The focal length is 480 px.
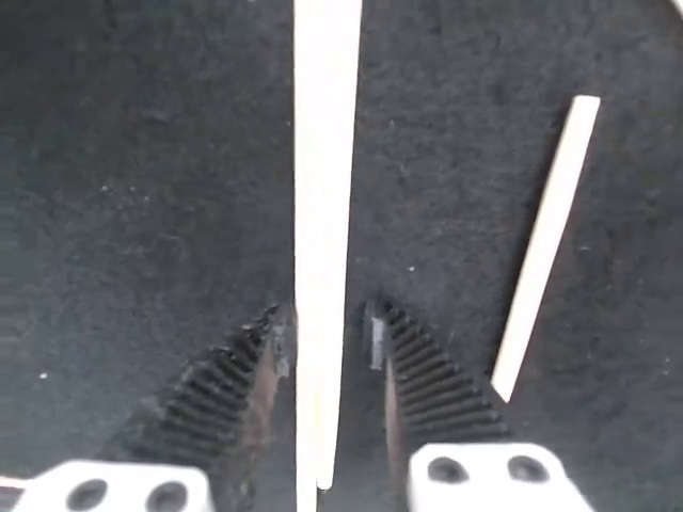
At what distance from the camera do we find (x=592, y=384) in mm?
127

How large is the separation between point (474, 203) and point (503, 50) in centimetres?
3.1

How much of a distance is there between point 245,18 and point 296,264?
1.99 inches

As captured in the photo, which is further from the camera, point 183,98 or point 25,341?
point 25,341

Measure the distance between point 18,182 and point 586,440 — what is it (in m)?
0.157

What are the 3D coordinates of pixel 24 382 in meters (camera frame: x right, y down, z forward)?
(-0.080, 0.034, 0.125)

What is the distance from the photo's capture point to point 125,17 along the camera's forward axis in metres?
0.089

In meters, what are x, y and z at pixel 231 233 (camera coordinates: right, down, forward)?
(-0.023, -0.004, 0.107)

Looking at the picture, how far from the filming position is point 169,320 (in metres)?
0.117

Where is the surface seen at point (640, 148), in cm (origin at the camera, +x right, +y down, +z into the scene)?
(6.3, -2.1, 10.0)

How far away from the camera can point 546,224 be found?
106mm

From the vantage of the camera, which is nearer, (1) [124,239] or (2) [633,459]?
(1) [124,239]

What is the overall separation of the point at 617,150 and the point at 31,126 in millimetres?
119

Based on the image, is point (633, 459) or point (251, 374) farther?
point (633, 459)

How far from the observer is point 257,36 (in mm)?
90

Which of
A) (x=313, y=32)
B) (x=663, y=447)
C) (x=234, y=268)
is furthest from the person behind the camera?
(x=663, y=447)

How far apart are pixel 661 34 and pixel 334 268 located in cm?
7.8

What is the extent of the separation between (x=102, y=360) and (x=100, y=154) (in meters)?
0.053

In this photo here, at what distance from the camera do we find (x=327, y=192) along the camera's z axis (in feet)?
0.333

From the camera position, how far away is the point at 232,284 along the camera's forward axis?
0.370 feet

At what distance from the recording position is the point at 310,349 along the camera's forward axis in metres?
0.116

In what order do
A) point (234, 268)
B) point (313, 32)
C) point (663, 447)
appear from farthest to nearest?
point (663, 447), point (234, 268), point (313, 32)

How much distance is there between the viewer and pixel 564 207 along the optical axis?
0.342 ft
